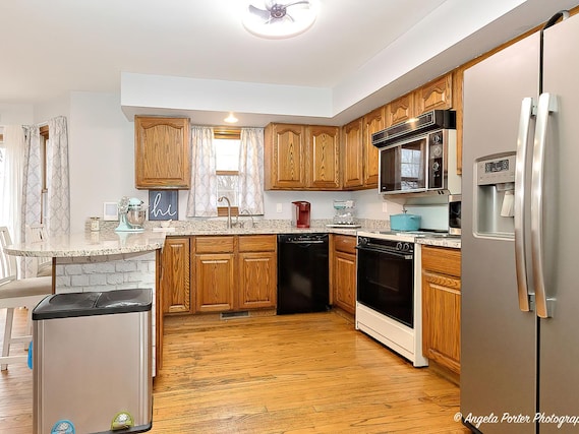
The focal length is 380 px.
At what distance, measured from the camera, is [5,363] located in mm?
2196

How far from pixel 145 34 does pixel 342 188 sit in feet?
8.45

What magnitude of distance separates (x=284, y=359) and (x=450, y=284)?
4.16 feet

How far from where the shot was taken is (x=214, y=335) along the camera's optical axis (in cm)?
331

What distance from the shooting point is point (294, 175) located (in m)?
4.24

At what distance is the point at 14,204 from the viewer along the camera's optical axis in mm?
4235

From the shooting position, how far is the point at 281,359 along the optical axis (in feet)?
9.10

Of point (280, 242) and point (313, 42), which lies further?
point (280, 242)

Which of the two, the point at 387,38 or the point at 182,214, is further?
the point at 182,214

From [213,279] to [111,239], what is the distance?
1.47 meters

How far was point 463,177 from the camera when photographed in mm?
1832

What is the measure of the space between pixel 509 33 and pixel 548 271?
1.55 m

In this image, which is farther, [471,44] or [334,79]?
[334,79]

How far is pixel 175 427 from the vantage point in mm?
1865

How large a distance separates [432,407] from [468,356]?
53cm

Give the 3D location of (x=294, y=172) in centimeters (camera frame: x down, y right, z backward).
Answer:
(-50, 5, -424)

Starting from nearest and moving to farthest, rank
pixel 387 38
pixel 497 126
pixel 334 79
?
pixel 497 126 → pixel 387 38 → pixel 334 79

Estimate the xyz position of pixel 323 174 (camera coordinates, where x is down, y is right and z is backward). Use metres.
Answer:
(-0.48, 0.38, -4.34)

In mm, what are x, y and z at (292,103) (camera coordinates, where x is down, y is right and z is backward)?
(-1176, 28, -3933)

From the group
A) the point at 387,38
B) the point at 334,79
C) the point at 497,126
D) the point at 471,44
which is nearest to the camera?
the point at 497,126

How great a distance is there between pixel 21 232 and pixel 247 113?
9.49 ft

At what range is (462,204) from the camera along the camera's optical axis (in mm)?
1840

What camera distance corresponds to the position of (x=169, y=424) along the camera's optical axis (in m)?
1.89
